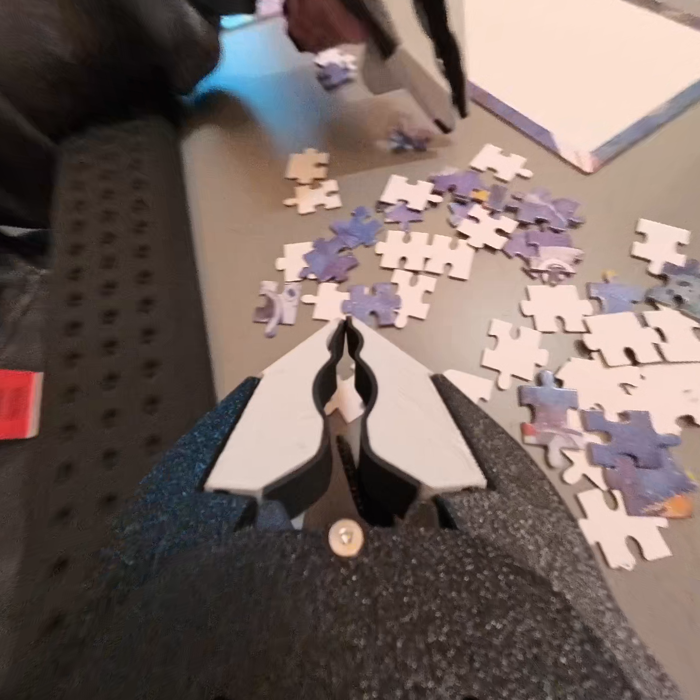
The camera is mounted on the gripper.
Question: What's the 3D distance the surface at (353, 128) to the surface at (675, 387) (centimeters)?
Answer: 28.5

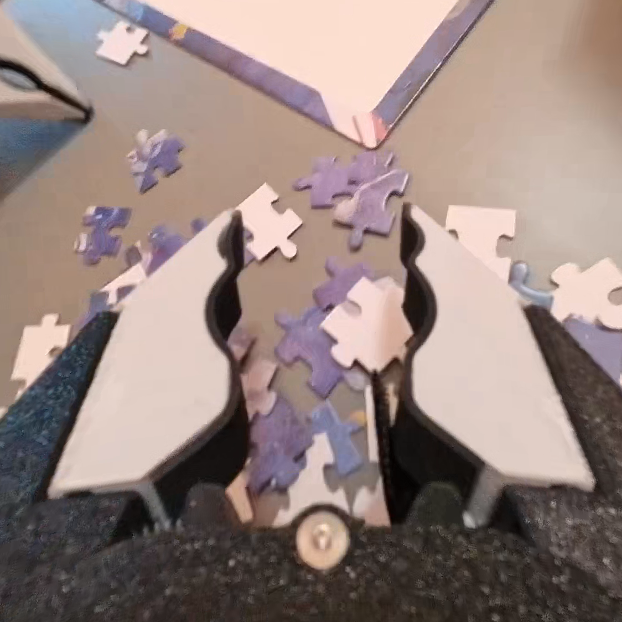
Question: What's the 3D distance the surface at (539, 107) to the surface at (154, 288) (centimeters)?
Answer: 17.9

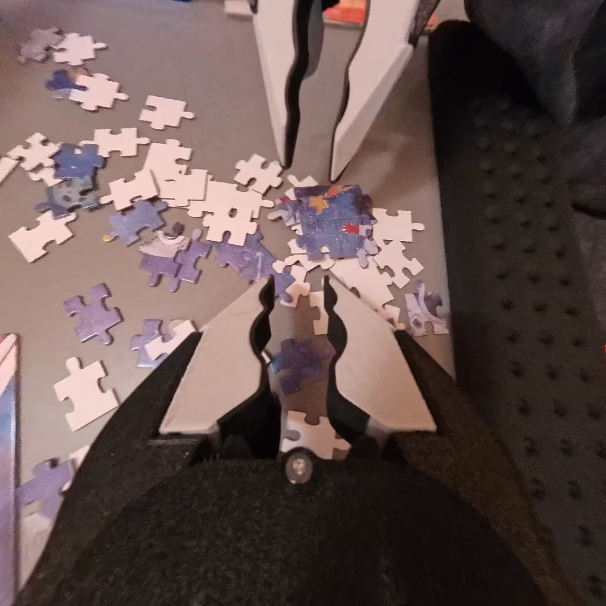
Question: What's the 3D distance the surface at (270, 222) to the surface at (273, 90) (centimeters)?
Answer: 8.1

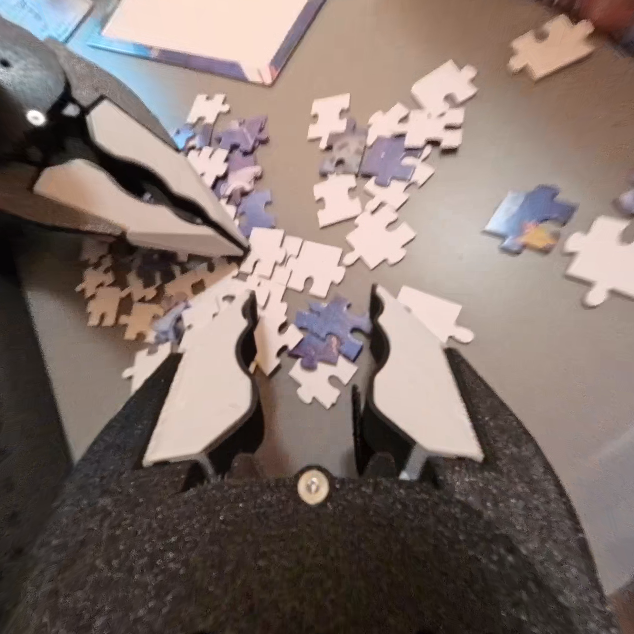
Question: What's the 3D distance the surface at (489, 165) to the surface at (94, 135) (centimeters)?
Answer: 21.2

